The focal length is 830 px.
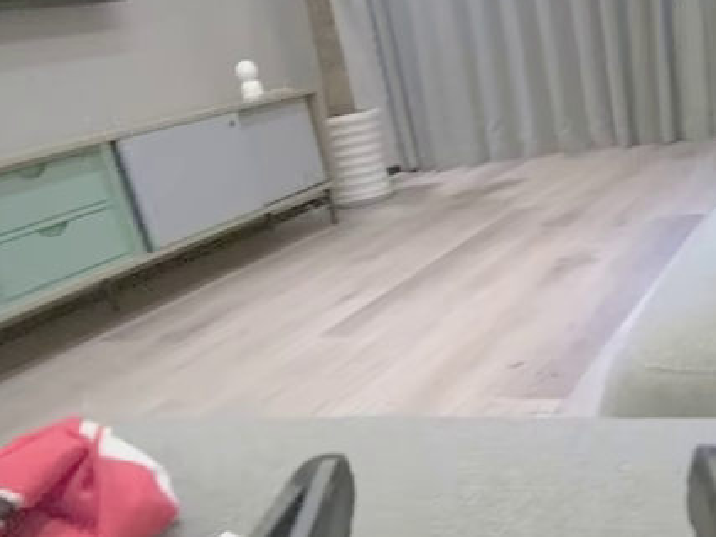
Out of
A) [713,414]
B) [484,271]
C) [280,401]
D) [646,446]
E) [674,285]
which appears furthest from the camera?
[484,271]

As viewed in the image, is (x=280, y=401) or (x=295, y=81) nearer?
(x=280, y=401)

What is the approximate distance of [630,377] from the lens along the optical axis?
0.601 meters

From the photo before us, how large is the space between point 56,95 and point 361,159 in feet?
3.742

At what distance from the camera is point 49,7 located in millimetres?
2798

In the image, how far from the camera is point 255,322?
2.199 m

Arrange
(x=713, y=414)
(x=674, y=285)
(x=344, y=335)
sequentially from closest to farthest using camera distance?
(x=713, y=414) < (x=674, y=285) < (x=344, y=335)

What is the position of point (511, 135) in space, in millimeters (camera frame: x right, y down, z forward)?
(708, -608, 3913)

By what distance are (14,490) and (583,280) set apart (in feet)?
5.513

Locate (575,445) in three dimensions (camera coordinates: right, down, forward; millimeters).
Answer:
(110, 89, 408)

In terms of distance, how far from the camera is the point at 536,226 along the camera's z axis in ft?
8.444

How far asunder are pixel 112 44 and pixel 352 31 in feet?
4.469

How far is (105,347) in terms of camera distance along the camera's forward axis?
229.6cm

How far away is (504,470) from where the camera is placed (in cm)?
39.1

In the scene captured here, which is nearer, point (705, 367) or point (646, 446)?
point (646, 446)

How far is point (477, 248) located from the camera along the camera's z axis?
2432mm

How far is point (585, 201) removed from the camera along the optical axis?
108.72 inches

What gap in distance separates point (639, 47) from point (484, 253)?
1.645 metres

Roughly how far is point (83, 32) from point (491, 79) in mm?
1750

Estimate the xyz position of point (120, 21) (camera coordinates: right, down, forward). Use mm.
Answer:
(-740, -776, 3013)

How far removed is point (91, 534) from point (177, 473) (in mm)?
111

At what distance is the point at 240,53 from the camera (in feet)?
11.310

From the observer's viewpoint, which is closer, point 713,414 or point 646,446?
point 646,446
